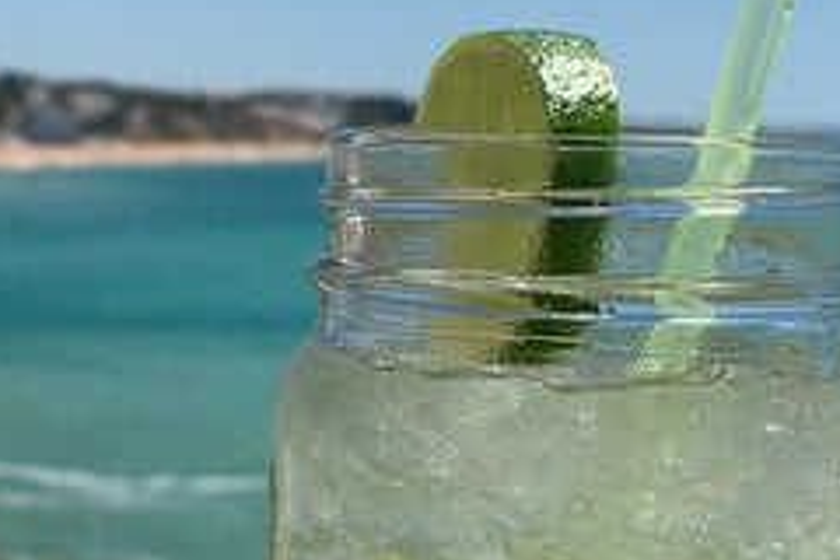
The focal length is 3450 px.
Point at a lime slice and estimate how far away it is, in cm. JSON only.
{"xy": [526, 159], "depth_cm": 42.7}
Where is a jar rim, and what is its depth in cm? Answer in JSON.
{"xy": [596, 166], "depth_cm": 42.6}
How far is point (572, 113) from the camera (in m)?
0.43
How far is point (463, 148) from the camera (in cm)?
43.5
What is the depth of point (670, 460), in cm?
41.6
